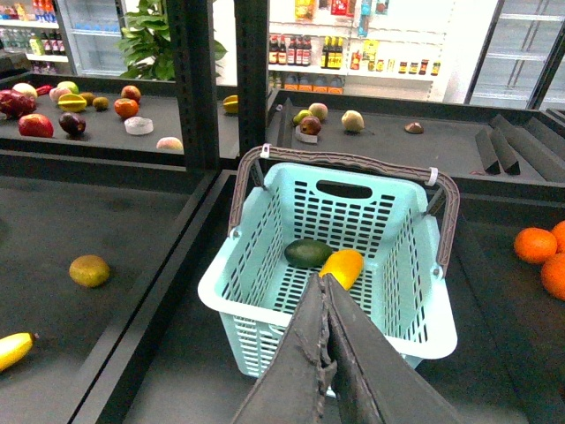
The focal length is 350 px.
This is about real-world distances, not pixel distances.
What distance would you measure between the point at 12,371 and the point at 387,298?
61.3cm

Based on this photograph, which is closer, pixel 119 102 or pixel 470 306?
pixel 470 306

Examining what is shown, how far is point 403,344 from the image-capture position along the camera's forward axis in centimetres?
37.0

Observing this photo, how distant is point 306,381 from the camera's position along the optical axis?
0.062 m

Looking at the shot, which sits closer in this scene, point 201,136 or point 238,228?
point 238,228

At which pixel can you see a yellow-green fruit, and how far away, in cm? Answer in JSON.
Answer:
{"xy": [91, 271], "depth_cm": 66.0}

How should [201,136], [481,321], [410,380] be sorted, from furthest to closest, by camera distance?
[201,136], [481,321], [410,380]

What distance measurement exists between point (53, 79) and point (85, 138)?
74.4 cm

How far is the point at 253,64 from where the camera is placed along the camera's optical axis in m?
0.811

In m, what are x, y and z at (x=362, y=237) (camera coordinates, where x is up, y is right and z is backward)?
(-0.042, 0.166, -0.733)

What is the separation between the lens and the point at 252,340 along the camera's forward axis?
1.479 feet

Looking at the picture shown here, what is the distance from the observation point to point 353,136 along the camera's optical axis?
1.389m

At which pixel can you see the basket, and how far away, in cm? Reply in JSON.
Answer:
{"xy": [415, 328], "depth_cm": 45.9}

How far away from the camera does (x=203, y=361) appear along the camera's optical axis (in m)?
0.551

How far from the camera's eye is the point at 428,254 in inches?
19.23

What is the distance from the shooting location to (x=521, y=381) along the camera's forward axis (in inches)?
21.23

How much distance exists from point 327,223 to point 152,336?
15.48 inches

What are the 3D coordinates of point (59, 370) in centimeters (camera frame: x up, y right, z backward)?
(-23.2, -33.7, -52.8)

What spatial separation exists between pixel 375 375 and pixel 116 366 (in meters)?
0.505

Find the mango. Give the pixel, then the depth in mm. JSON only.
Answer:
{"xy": [342, 266], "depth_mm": 671}
